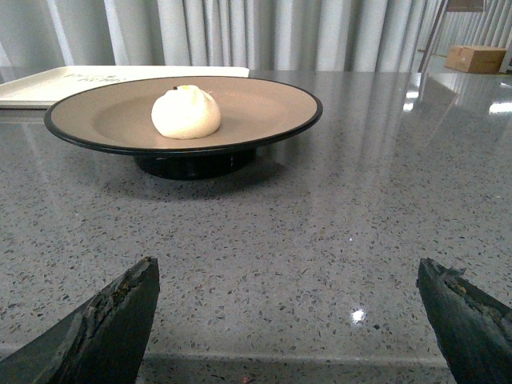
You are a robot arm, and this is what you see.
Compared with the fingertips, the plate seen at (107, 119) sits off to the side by 5.7 in left.
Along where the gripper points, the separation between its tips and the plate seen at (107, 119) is 8.2 in.
